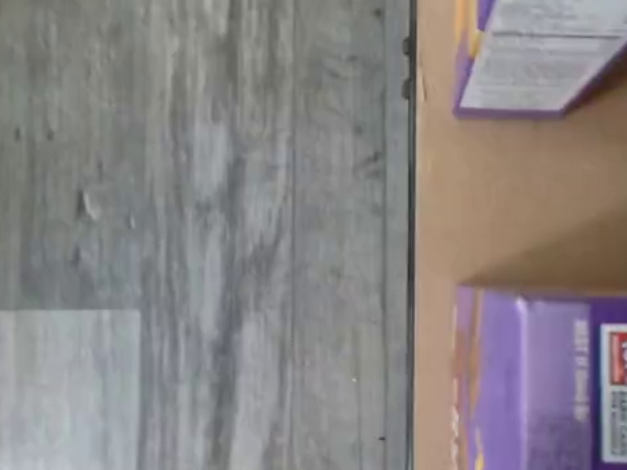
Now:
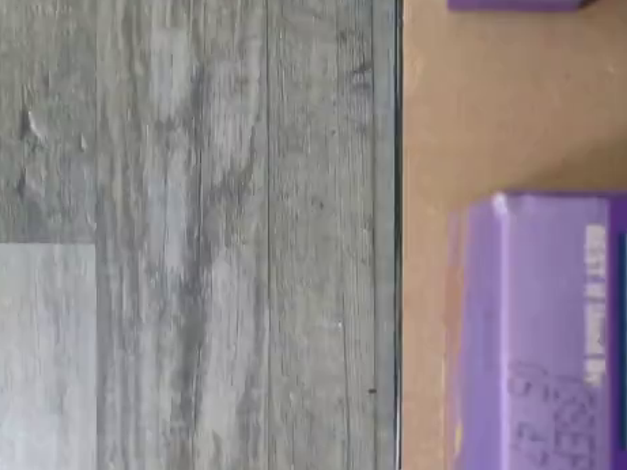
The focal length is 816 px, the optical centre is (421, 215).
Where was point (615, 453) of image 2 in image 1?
[594, 465]
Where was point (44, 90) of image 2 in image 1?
[98, 175]
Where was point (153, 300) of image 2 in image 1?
[190, 359]
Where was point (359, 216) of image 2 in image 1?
[372, 284]
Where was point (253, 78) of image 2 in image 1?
[281, 165]
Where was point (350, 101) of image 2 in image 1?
[364, 184]
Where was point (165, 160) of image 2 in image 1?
[203, 236]
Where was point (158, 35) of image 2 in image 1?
[200, 129]
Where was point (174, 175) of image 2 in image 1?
[211, 249]
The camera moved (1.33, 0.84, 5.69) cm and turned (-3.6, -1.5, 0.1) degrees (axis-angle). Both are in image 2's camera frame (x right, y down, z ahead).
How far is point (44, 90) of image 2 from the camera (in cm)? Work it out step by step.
Match in image 1: (98, 175)
Lens distortion: small
Without the rotation = (98, 175) rotated by (3.6, 1.5, -0.1) degrees = (121, 125)
Disparity in x = 121 − 44 = 77 px
Pixels from centre = 121 − 421 = -300 px
Depth = (focal length × move right − pixels from centre × move ahead) / disparity = (816 × 1.33 − (-300) × 5.69) / 77 = (1085.28 − (-1707)) / 77 = 2792.28 / 77 = 36.3 cm
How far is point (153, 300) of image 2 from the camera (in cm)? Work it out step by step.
Match in image 1: (190, 359)
Lens distortion: small
Without the rotation = (190, 359) rotated by (3.6, 1.5, -0.1) degrees = (215, 306)
Disparity in x = 215 − 153 = 62 px
Pixels from centre = 215 − 421 = -206 px
Depth = (focal length × move right − pixels from centre × move ahead) / disparity = (816 × 1.33 − (-206) × 5.69) / 62 = (1085.28 − (-1172.14)) / 62 = 2257.42 / 62 = 36.4 cm
